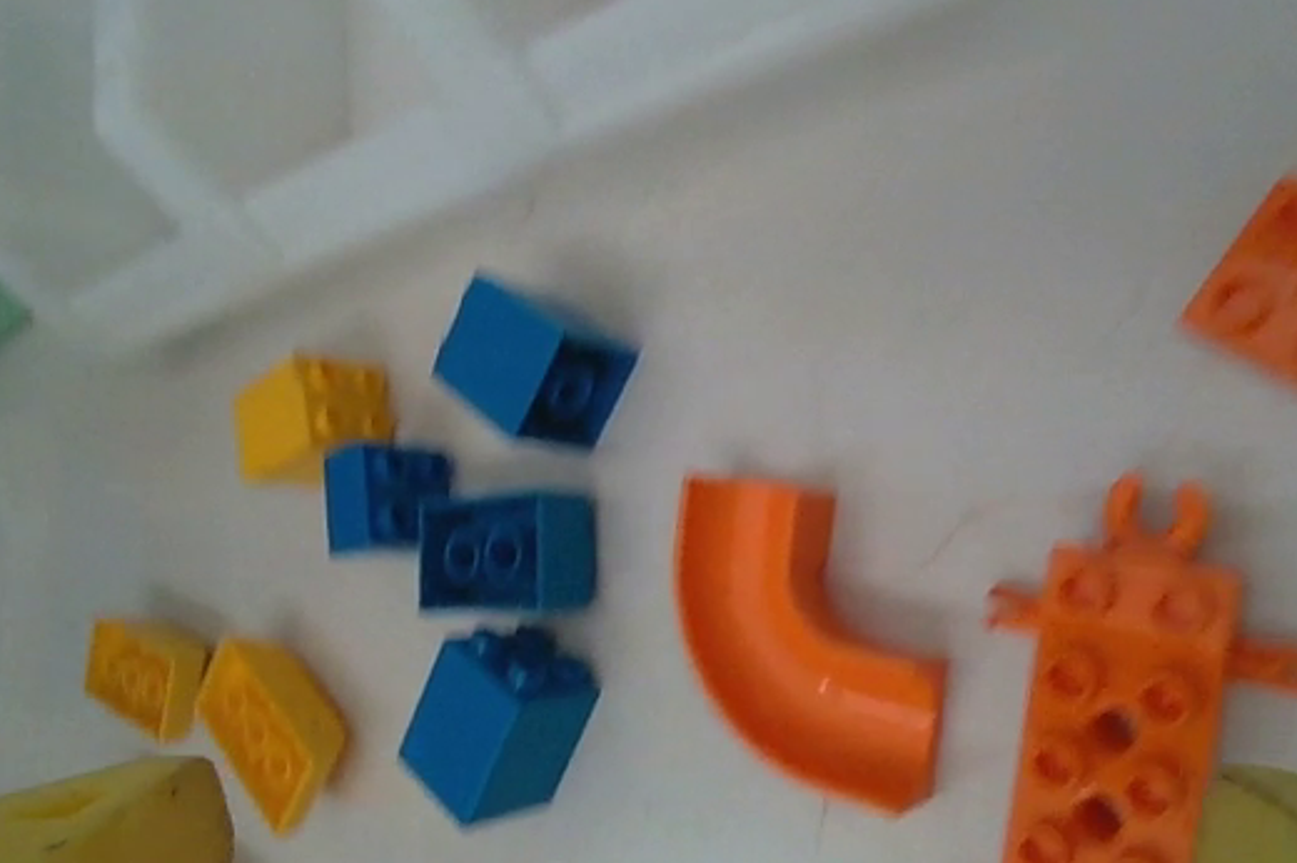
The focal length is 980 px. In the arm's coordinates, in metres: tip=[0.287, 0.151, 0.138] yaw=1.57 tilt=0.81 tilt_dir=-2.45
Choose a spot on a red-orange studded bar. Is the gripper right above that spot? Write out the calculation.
Red-orange studded bar: at (1103, 796)
Where the gripper would land: (1031, 698)
Error right in the image ≈ 0.011 m
Error up in the image ≈ -0.017 m
Image right, in the arm's axes = (cos(yaw), sin(yaw)) = (cos(1.57), sin(1.57)) = (0.001, 1.000)
Image up, in the arm's axes = (-sin(yaw), cos(yaw)) = (-1.000, 0.001)
Move = error right * image right + error up * image up = 0.011 * (0.001, 1.000) + (-0.017) * (-1.000, 0.001) = (0.017, 0.011) m
New position = tip + move = (0.287, 0.151) + (0.017, 0.011) = (0.304, 0.162) m
Distance to move = sqrt(0.017^2 + 0.011^2) = 0.02025 m
Lined up (within 0.02 m)? 0.02025 >= 0.02, so no
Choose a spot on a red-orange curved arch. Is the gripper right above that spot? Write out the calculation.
Red-orange curved arch: at (791, 647)
Where the gripper would land: (1031, 698)
Error right in the image ≈ -0.054 m
Error up in the image ≈ 0.007 m
Image right, in the arm's axes = (cos(yaw), sin(yaw)) = (cos(1.57), sin(1.57)) = (0.001, 1.000)
Image up, in the arm's axes = (-sin(yaw), cos(yaw)) = (-1.000, 0.001)
Move = error right * image right + error up * image up = -0.054 * (0.001, 1.000) + 0.007 * (-1.000, 0.001) = (-0.007, -0.054) m
New position = tip + move = (0.287, 0.151) + (-0.007, -0.054) = (0.280, 0.097) m
Distance to move = sqrt((-0.007)^2 + (-0.054)^2) = 0.054 m
Lined up (within 0.02 m)? 0.054 >= 0.02, so no
